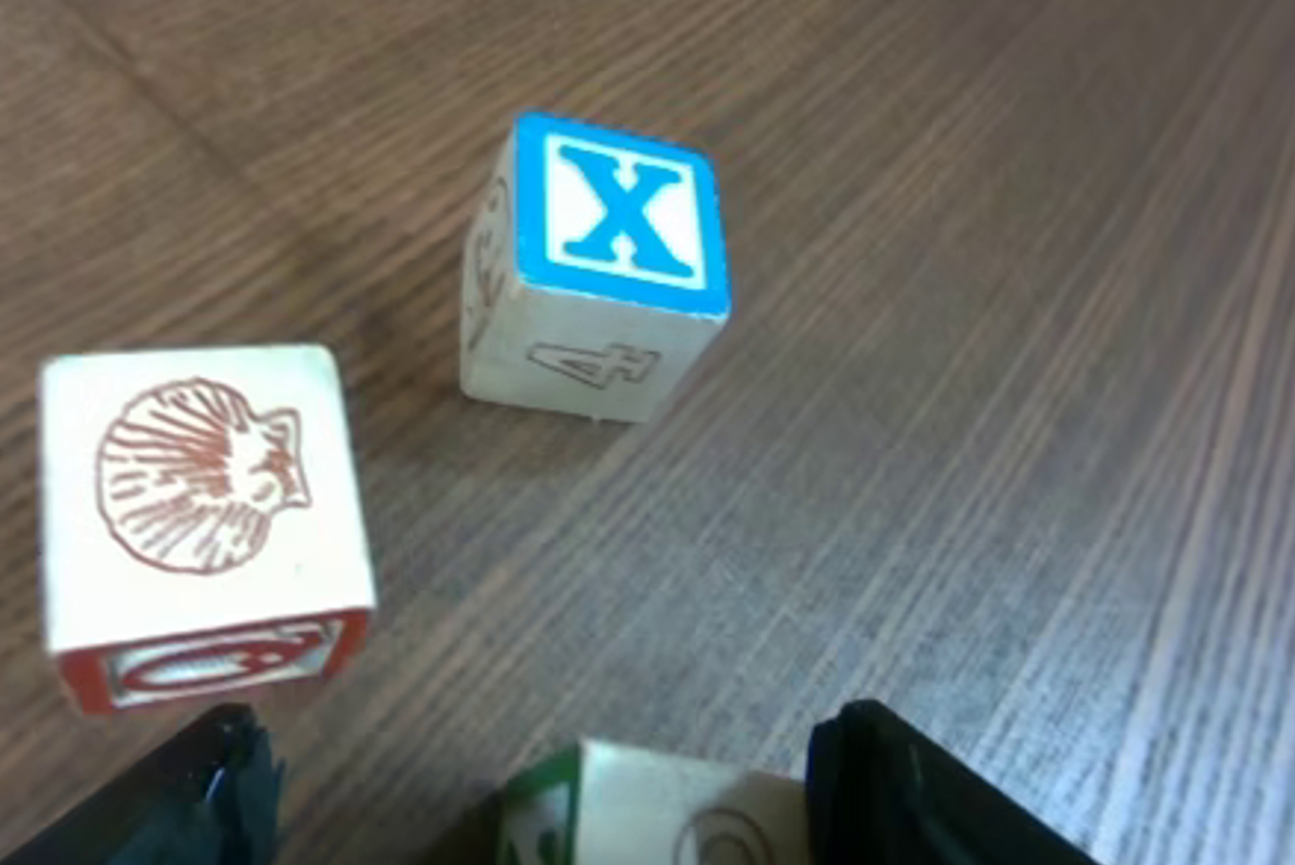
The horizontal direction the blue-marked cube at <597, 293> must move in the image to reach the red-brown shell drawing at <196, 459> is left.
In this shot, the vertical image direction of the blue-marked cube at <597, 293> with respect to the red-brown shell drawing is up.
